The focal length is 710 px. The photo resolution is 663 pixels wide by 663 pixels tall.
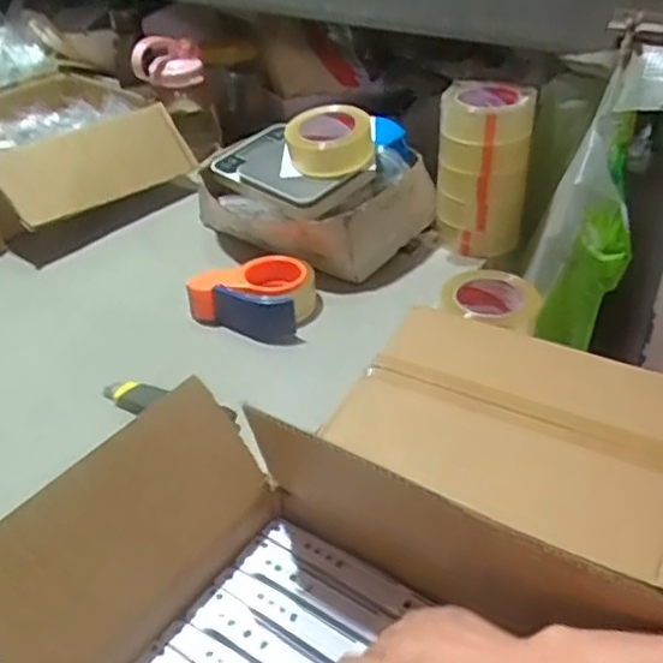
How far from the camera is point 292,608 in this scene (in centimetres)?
54.5

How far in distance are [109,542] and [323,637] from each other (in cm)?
17.3

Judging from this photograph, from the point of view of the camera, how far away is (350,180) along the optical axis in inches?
36.41

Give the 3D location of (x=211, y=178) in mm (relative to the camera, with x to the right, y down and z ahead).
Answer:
(-170, -218, 1005)

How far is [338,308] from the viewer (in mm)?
872

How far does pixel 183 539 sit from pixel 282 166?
0.560 m

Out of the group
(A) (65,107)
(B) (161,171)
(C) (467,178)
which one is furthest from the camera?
(A) (65,107)

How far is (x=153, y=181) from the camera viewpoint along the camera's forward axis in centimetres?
114.9

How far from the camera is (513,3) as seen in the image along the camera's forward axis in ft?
2.725

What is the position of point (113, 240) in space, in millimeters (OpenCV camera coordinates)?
(-330, -137, 1072)

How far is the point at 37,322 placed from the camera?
2.901ft

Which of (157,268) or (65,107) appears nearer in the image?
(157,268)

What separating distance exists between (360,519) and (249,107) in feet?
3.515

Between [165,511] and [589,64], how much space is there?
2.268ft

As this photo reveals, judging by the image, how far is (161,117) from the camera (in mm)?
1123

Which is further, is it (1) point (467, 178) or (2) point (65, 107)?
(2) point (65, 107)

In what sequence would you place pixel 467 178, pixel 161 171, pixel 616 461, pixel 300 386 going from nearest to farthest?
1. pixel 616 461
2. pixel 300 386
3. pixel 467 178
4. pixel 161 171

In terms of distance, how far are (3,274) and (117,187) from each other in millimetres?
241

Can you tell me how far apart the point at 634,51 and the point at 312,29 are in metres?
0.763

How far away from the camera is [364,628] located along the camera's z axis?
529 millimetres

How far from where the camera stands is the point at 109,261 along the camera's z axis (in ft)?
3.331

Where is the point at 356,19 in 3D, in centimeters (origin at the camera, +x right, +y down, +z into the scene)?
(3.7, -46.2, 104.9)

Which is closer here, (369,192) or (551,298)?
(551,298)
